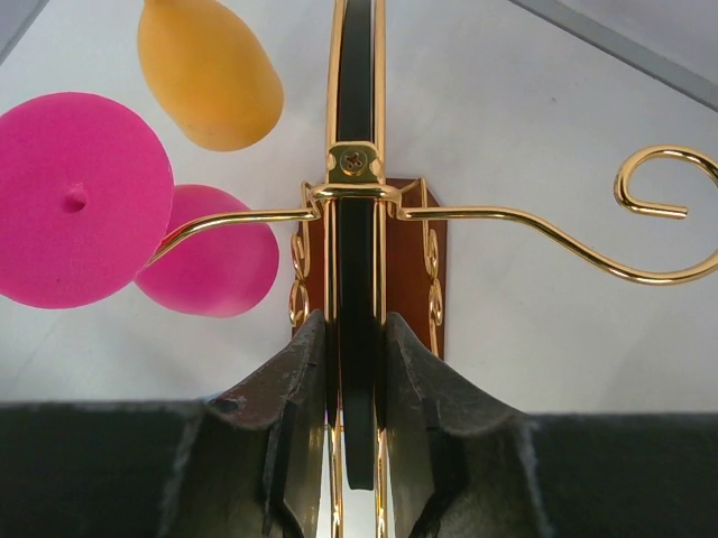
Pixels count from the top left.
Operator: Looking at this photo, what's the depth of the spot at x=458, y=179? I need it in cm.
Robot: 42.5
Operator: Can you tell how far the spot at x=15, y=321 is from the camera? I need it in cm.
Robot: 43.1
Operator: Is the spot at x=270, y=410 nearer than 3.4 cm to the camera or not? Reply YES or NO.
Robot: NO
